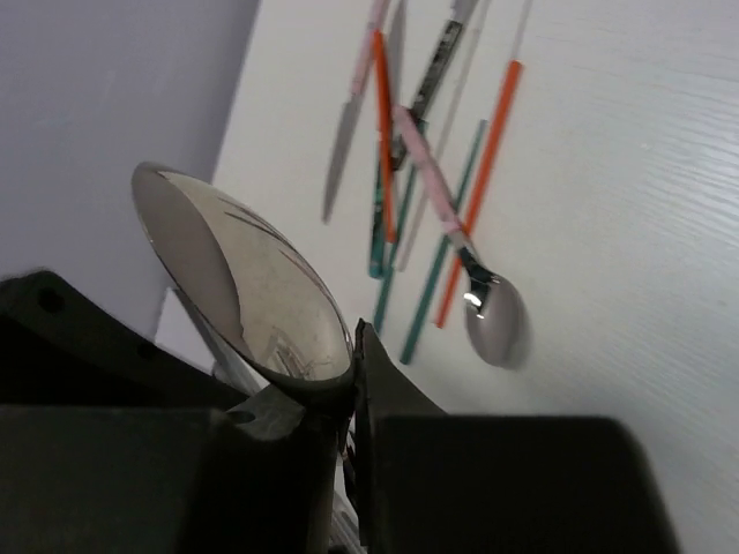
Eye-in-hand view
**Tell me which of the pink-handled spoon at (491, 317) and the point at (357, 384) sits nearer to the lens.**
the point at (357, 384)

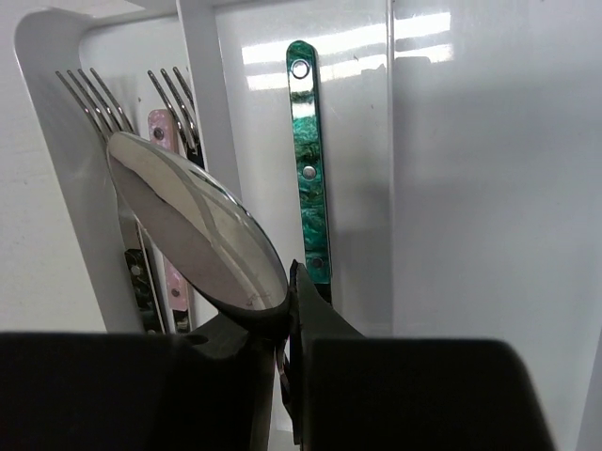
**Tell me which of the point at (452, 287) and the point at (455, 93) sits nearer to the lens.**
the point at (455, 93)

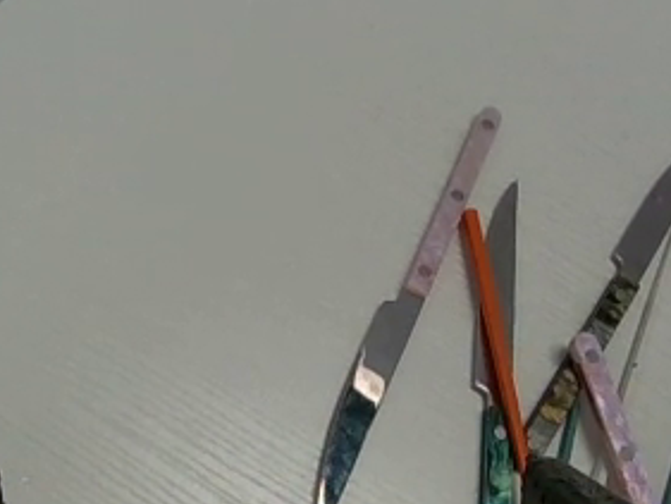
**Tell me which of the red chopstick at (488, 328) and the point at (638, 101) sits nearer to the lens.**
the red chopstick at (488, 328)

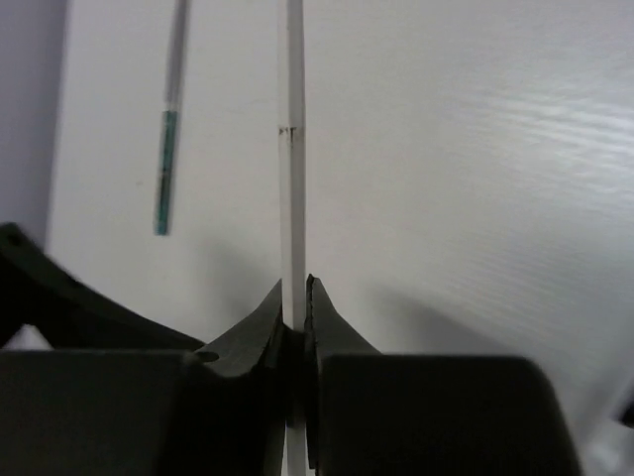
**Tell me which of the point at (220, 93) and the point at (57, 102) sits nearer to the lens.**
the point at (220, 93)

